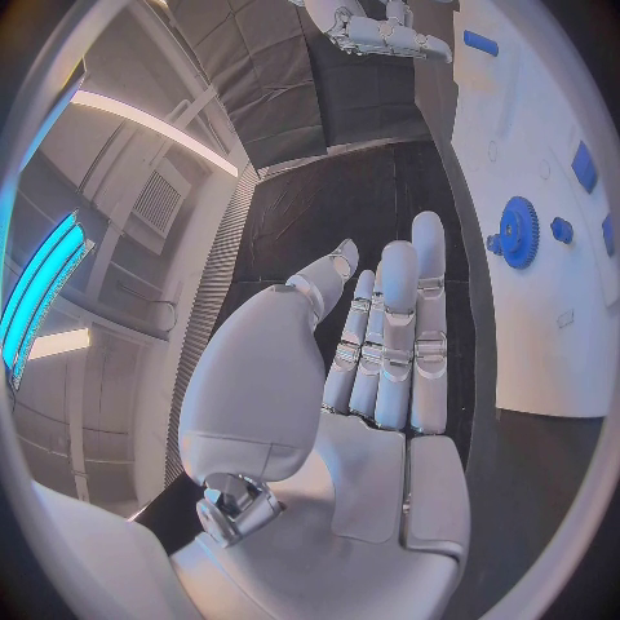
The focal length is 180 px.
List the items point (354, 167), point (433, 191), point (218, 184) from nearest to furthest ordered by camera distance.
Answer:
point (433, 191) → point (354, 167) → point (218, 184)

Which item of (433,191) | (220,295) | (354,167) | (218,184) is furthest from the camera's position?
(218,184)

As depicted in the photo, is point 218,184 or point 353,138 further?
point 218,184

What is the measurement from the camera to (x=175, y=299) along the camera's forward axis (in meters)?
1.509

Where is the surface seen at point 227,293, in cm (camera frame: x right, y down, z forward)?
(-61.2, -10.1, 118.7)

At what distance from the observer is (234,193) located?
1.592m

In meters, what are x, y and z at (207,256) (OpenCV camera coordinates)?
(-1.023, -0.428, 1.505)

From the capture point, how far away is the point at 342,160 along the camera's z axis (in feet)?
3.244

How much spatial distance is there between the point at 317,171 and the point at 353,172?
0.900 feet

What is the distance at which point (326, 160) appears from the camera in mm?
1059

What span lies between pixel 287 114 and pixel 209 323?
54.17 inches

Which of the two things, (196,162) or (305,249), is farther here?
(196,162)

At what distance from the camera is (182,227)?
5.522 ft

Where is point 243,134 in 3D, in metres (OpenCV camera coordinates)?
(-0.535, -1.094, 1.046)

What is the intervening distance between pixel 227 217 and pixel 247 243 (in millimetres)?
575

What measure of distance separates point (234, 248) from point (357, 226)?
0.994 m

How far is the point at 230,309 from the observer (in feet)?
3.661

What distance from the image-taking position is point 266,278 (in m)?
1.024

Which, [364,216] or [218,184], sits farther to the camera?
[218,184]

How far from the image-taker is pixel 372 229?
78.8cm

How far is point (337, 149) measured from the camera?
40.96 inches

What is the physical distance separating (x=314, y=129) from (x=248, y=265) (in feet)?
2.914

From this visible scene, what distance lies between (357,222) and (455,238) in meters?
0.476
